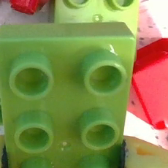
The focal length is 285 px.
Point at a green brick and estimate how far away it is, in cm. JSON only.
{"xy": [63, 85], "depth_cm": 6.9}
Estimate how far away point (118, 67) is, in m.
0.064
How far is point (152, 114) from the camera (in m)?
0.095
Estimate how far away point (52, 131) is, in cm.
7.0
